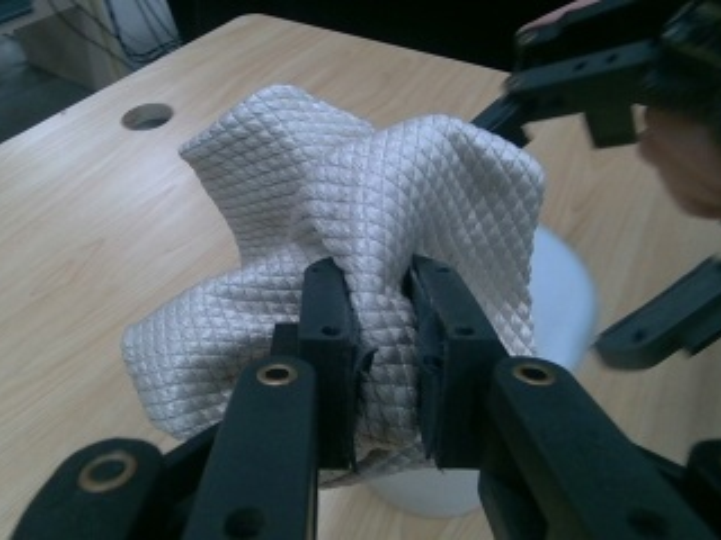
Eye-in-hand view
Please give distance of the white quilted cloth @ x=357, y=203 from the point at x=609, y=264. I need it in m. Format: JSON
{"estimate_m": 0.299}
Camera distance of the point at x=226, y=298 in m? Format: JSON
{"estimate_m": 0.103}
Does the point at x=609, y=264 lie beyond 0.22 m of the camera? Format: JSON
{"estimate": true}
